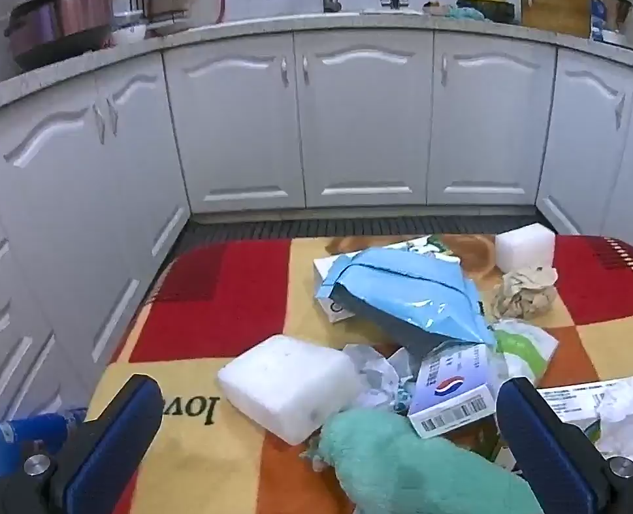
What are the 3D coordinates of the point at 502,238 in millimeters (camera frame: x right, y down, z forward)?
(178, -19, 360)

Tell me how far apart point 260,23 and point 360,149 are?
565 millimetres

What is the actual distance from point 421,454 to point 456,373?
52mm

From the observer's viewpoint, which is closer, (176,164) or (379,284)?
(379,284)

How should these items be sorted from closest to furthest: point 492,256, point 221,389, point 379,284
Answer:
point 379,284
point 221,389
point 492,256

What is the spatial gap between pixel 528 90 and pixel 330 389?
142.6cm

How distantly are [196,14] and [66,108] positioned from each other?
3.819ft

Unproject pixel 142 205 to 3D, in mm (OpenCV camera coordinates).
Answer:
(-529, -159, 1137)

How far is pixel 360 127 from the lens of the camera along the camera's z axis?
1350 millimetres

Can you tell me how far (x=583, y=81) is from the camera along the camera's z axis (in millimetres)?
1002

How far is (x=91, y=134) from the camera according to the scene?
842mm

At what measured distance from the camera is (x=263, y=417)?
0.214 m

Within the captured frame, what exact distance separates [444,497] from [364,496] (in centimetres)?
4.0

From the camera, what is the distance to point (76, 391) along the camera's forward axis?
74.2 cm

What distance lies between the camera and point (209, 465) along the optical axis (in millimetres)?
229

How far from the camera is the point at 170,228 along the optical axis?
4.443 feet

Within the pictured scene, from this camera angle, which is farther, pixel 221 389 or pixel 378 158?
pixel 378 158

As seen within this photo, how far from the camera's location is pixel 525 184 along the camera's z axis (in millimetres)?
1431

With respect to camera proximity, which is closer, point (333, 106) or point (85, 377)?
point (85, 377)

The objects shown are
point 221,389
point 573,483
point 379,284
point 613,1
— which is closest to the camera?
point 573,483

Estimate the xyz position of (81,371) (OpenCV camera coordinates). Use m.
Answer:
(-0.533, 0.252, 0.775)

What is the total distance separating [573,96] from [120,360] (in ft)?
4.696

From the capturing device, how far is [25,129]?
1.959 ft
